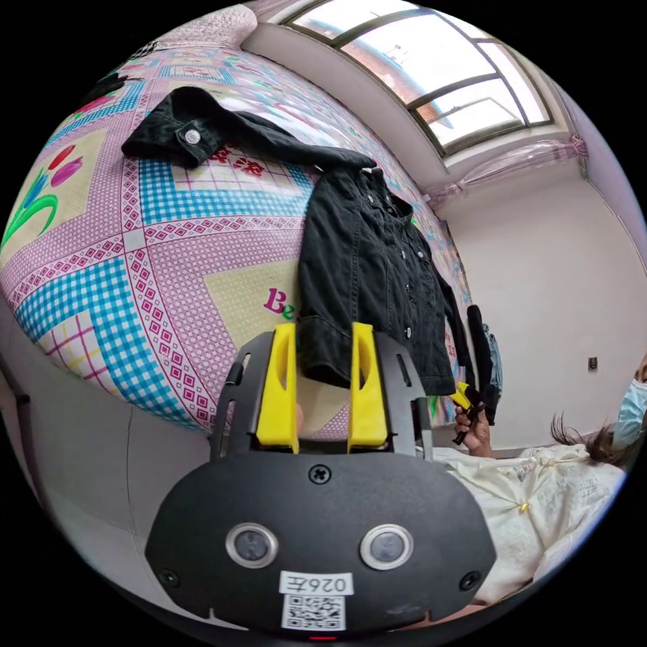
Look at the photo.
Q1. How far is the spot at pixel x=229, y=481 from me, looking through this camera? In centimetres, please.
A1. 4.1

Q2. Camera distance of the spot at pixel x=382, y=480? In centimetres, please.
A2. 4.3

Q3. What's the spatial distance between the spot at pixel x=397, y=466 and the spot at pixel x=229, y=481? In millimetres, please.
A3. 51

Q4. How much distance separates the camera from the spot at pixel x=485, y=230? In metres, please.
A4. 1.319

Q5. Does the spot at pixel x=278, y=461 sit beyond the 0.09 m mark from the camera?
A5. Nope

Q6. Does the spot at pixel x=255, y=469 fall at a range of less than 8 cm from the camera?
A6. Yep

